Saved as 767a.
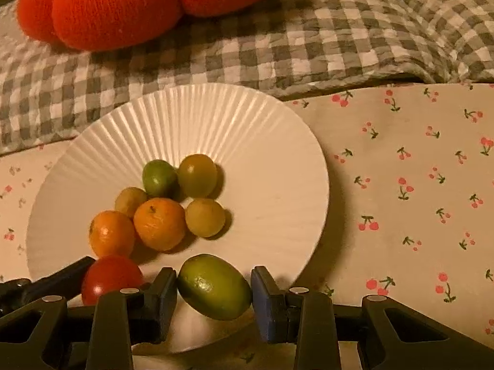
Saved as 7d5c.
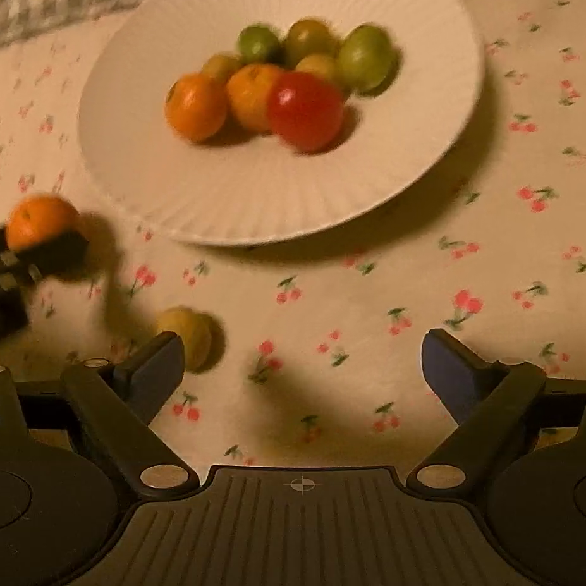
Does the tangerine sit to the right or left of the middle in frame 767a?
left
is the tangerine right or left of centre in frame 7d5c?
left
